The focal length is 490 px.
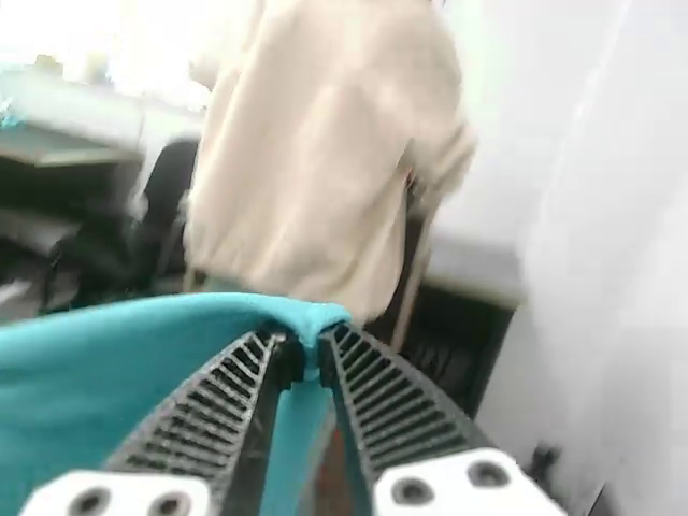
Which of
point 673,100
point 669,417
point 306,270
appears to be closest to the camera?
point 306,270

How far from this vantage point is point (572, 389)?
5.102 feet

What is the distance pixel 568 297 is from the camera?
157.0 cm

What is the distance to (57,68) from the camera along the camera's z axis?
2.328 metres

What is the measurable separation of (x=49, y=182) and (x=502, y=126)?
1.952 metres

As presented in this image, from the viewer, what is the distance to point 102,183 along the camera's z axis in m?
2.248

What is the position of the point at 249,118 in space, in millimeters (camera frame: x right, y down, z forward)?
(-143, -218, 794)

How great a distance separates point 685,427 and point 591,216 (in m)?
0.680

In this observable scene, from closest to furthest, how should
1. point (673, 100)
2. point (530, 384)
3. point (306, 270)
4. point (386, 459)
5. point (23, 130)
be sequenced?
1. point (386, 459)
2. point (306, 270)
3. point (673, 100)
4. point (530, 384)
5. point (23, 130)

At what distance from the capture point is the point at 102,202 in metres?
2.279

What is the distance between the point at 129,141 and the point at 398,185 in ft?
6.090

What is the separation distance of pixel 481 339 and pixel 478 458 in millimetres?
1602

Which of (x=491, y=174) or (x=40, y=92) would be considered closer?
(x=491, y=174)

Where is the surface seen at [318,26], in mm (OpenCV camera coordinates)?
(-29, -350, 758)

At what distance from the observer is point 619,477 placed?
4.214 ft

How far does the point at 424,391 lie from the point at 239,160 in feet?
2.503

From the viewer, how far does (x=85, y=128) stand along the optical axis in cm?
235.5

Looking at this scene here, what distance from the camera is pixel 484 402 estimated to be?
5.559 ft

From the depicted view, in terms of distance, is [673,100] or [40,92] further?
[40,92]

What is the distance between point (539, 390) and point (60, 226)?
196.7 centimetres

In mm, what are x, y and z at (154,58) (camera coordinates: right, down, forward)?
(-816, -865, 2185)

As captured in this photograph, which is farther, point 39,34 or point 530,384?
point 39,34

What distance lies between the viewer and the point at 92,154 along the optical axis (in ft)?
6.599
